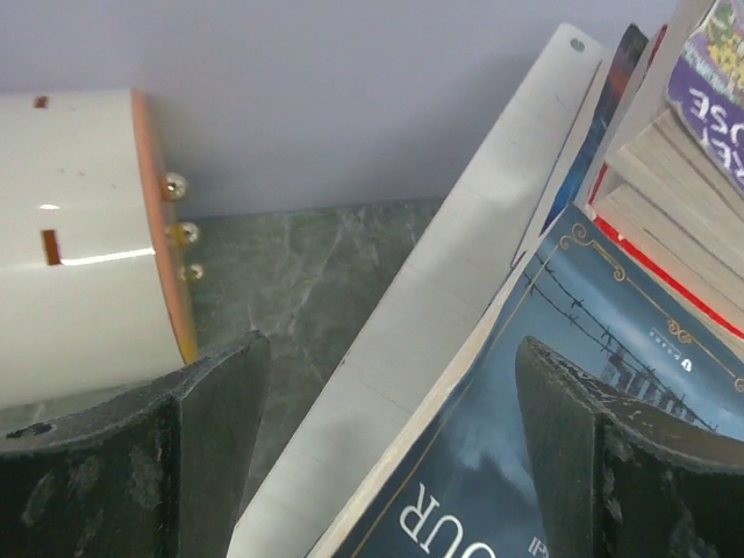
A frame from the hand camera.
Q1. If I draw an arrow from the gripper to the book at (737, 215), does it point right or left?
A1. Right

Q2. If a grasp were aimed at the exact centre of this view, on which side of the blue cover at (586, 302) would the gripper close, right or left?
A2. Left

